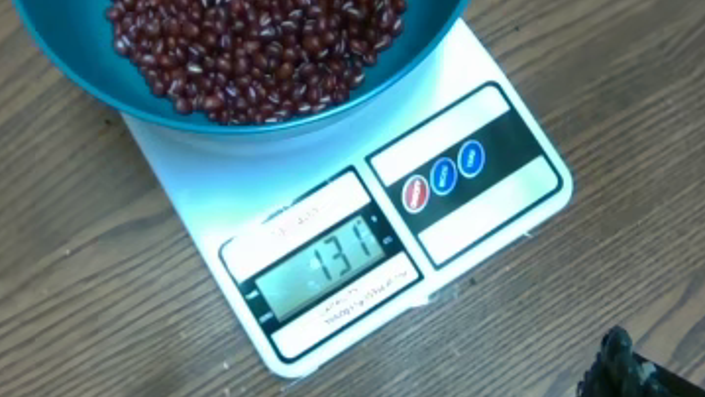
How far from the camera would you say the scale at (446, 221) is? Report lengths in inches. Digits only. 10.8
From the camera, how far is point (566, 126)? Report lengths in inches. Digits only. 11.9
How far is the scale at (446, 221) to point (195, 152)? Report lengths in inches. Digits only. 4.3
